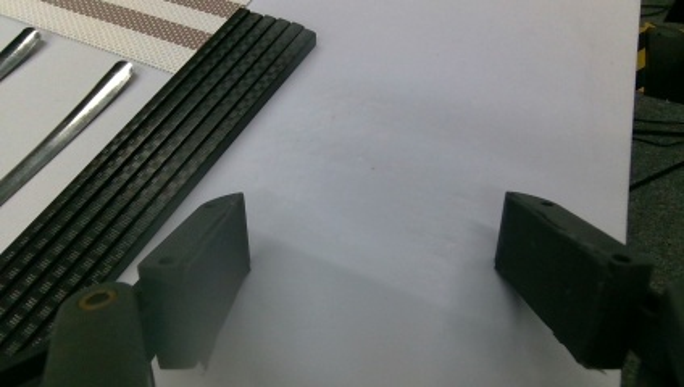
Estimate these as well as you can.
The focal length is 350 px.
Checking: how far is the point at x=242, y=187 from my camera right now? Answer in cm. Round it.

12 centimeters

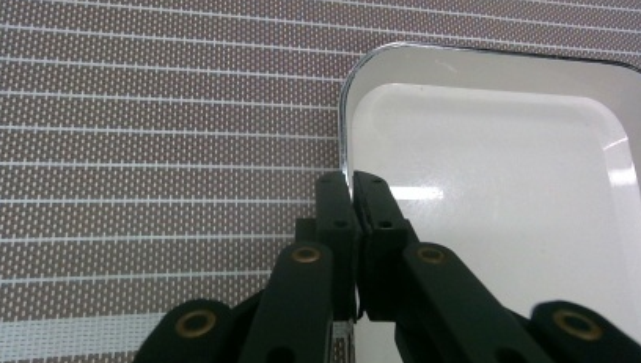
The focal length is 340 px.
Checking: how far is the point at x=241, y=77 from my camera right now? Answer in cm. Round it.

13 centimeters

